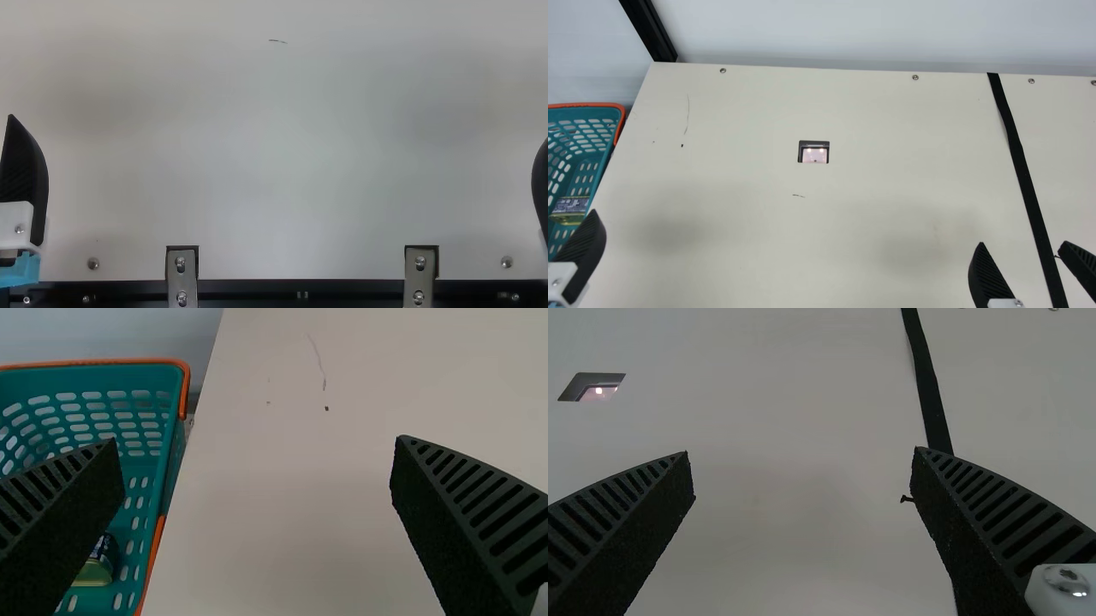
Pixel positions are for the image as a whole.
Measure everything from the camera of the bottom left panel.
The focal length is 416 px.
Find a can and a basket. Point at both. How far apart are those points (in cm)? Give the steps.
Can: at (100, 560), depth ≈ 49.1 cm
Basket: at (162, 376), depth ≈ 53.3 cm
Difference in the image plane ≈ 23.4 cm
Depth difference = 53.3 − 49.1 = 4.2 cm
Total distance = √(difference in the image plane² + depth difference²) = √(23.4² + 4.2²) = 23.8 cm
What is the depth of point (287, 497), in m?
0.342
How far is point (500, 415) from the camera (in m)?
0.402
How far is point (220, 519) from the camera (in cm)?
32.9
